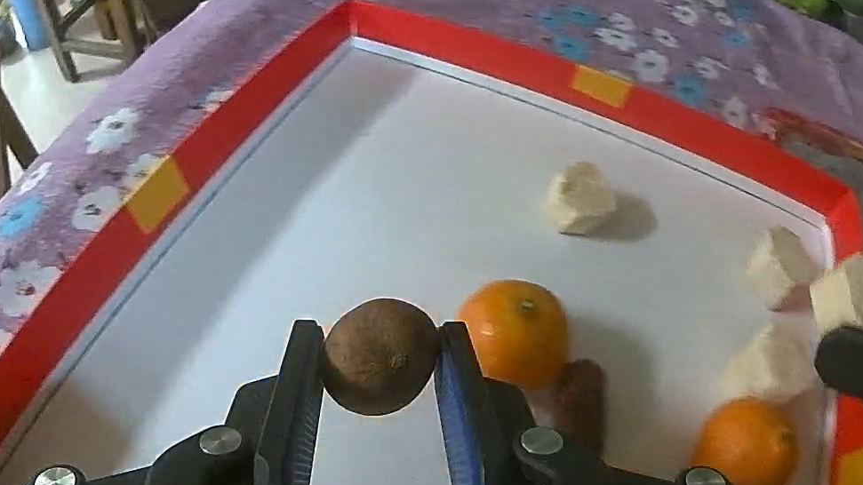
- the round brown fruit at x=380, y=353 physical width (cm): 2.2
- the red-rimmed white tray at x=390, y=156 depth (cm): 21.6
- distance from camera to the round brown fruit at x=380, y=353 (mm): 106
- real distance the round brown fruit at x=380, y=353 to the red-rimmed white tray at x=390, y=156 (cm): 12.1
